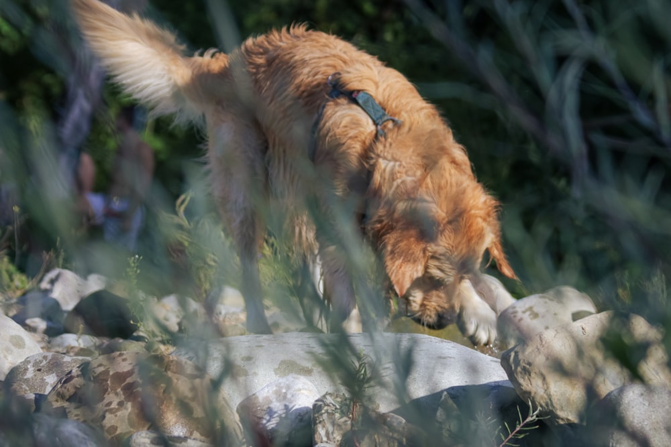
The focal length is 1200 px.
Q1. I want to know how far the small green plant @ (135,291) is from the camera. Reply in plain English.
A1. Relative to the camera, the small green plant @ (135,291) sits at a depth of 2.62 m.

